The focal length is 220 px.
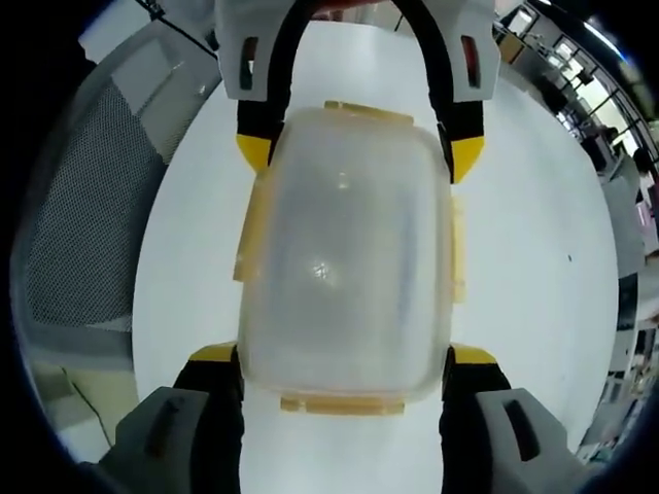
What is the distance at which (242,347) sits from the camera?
0.09 m

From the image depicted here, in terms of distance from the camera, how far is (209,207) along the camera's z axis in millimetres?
175

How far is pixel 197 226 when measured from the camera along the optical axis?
0.17 metres

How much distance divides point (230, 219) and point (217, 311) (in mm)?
80

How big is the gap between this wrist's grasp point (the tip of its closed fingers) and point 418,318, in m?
0.05

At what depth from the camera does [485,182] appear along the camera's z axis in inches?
8.16

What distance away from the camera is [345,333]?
0.10 metres

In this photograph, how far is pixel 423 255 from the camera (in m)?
0.11

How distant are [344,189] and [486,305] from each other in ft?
0.59

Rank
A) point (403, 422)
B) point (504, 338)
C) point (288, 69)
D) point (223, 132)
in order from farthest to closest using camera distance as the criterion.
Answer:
point (223, 132), point (504, 338), point (403, 422), point (288, 69)

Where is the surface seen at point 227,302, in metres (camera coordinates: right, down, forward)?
(-0.090, 0.042, 0.160)

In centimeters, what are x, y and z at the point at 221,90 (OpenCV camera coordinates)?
(-16.3, -22.6, 21.3)

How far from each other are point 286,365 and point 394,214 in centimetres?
9.3

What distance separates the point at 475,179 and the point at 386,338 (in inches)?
8.38

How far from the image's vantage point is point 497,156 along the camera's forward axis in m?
0.22

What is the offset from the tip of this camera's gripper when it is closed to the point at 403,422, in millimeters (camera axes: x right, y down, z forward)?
(48, 101, 19)

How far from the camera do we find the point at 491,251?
0.19 metres

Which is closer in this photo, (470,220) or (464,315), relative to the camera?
(464,315)

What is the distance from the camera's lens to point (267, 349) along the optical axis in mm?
92

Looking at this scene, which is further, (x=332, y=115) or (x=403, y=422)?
(x=403, y=422)

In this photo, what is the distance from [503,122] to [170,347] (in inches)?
21.68

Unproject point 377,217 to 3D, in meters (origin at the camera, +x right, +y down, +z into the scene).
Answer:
(0.020, -0.017, 0.110)

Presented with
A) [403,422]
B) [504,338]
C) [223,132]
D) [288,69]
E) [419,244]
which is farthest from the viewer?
[223,132]

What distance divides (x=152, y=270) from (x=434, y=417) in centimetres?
30.8

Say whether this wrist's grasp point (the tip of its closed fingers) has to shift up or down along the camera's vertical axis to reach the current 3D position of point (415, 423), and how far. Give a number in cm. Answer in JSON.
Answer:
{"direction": "down", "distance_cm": 10.6}

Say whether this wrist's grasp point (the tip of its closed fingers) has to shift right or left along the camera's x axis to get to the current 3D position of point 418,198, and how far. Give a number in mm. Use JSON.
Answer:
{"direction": "right", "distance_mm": 34}

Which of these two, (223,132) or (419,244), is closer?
(419,244)
